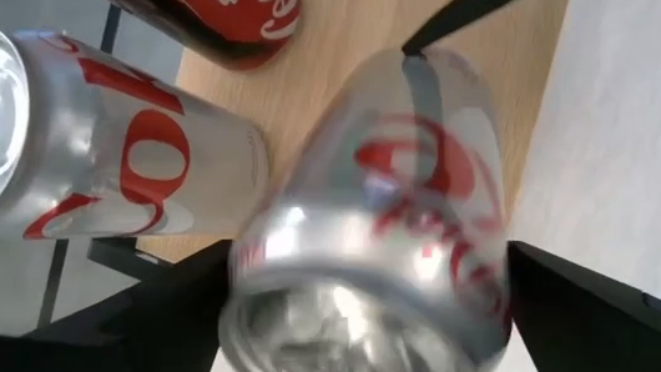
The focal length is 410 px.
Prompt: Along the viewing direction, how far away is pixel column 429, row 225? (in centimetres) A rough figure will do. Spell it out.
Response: eight centimetres

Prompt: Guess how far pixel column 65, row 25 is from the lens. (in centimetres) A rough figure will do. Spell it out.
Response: one hundred sixty-one centimetres

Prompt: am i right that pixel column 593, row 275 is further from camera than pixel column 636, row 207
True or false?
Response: false

